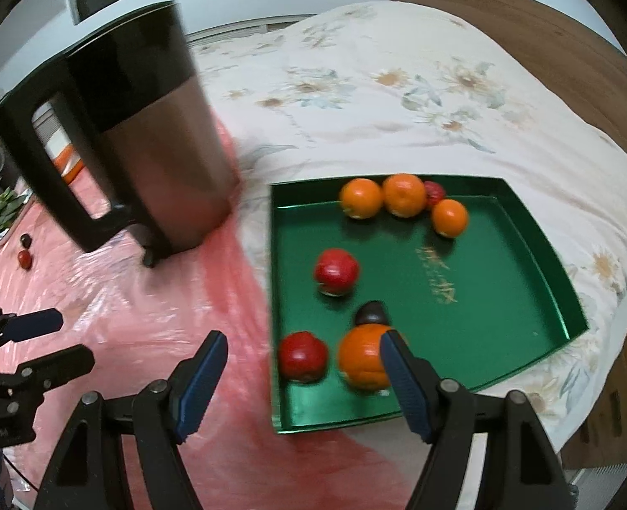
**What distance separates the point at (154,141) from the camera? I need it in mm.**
The camera is 156 millimetres from the point at (154,141).

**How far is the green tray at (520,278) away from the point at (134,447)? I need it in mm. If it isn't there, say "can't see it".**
About 386 millimetres.

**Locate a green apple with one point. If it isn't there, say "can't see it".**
can't see it

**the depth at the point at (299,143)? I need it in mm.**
Maybe 328 millimetres.

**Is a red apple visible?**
Yes.

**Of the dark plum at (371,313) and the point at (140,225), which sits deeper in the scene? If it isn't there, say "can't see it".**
The point at (140,225) is further.

